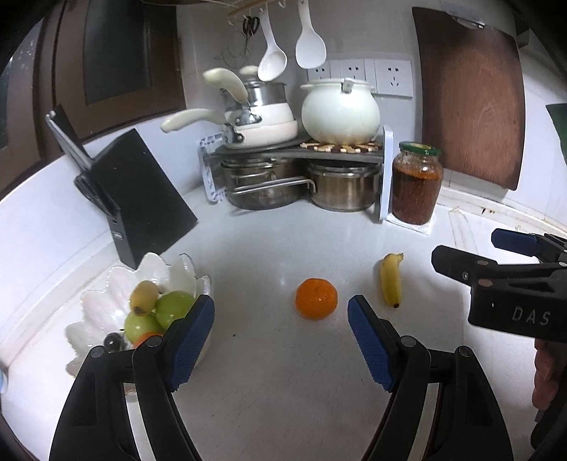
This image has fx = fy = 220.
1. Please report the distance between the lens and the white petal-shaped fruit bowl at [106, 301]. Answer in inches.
About 8.4in.
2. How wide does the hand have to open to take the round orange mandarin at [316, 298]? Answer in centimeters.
About 4.6cm.
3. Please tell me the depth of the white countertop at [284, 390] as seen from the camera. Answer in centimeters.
About 16.5cm.
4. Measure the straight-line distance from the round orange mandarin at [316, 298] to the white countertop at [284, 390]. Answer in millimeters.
About 98mm.
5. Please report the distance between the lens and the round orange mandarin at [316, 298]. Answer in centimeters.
About 21.4cm.
